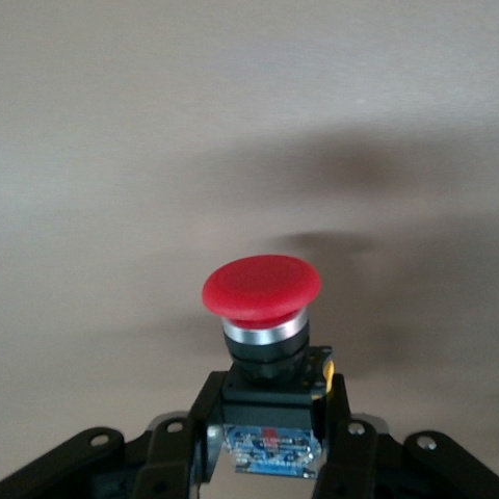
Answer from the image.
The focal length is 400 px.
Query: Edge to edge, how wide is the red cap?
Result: ~3.7cm
